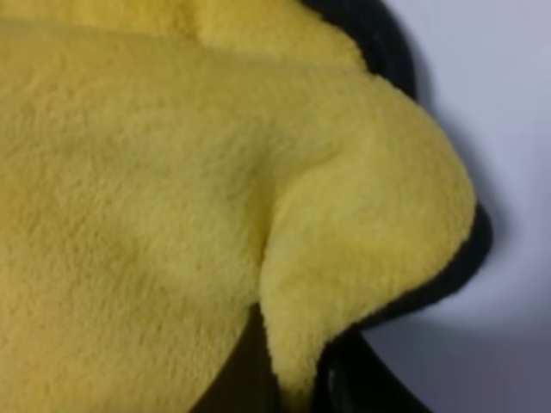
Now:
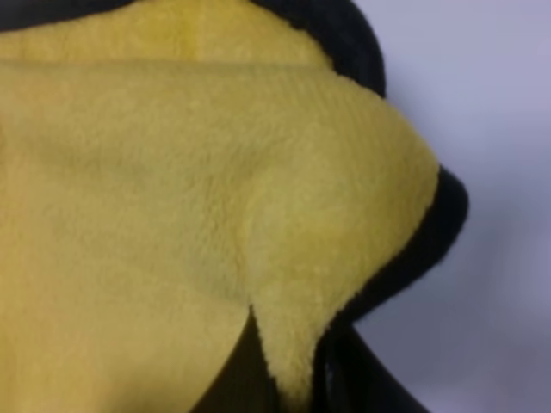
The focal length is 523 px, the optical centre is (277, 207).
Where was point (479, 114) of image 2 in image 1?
out of view
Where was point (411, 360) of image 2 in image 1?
out of view
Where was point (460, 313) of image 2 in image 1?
out of view
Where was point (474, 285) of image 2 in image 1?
out of view
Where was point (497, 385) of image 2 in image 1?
out of view
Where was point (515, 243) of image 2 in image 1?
out of view
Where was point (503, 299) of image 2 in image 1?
out of view
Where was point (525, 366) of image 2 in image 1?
out of view
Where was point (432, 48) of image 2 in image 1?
out of view
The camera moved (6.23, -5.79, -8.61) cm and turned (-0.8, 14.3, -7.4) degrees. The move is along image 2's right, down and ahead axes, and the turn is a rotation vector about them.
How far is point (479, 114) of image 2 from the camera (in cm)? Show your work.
In image 1: out of view, so can't triangulate
Depth ≈ 22.9 cm
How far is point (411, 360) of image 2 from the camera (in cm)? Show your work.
In image 1: out of view, so can't triangulate
Depth ≈ 25.1 cm
